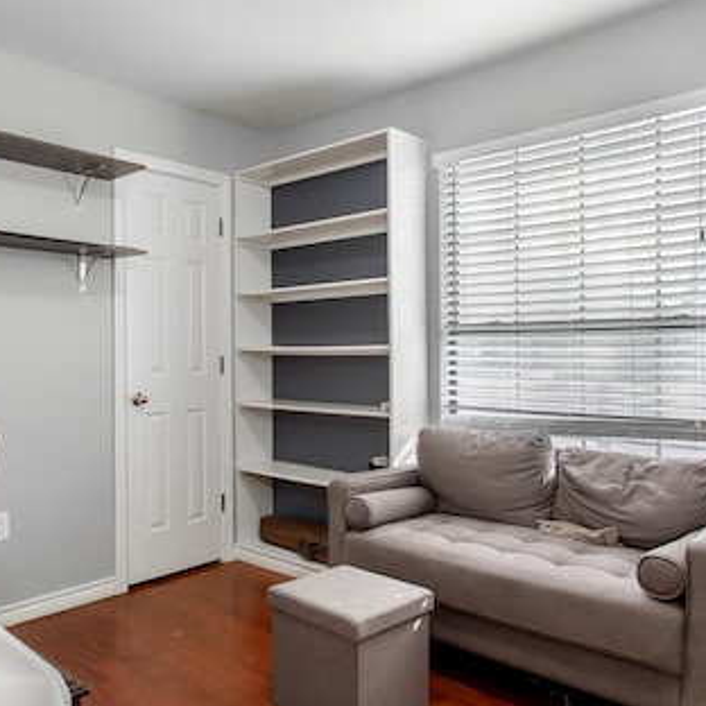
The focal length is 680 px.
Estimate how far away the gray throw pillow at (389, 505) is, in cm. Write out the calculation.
Edge pixels: (345, 516), (434, 498)
Actual size ≈ 37.7 cm
Size in the image = √((434 − 345)² + (516 − 498)²) = 91 px
Distance from the camera = focal length × actual size / size in the image = 680 × 37.7 / 91 = 281.7 cm
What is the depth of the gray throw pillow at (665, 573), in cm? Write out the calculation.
Edge pixels: (671, 542), (671, 601)
Actual size ≈ 16.9 cm
Size in the image = 601 − 542 = 59 px
Distance from the camera = focal length × actual size / size in the image = 680 × 16.9 / 59 = 194.8 cm
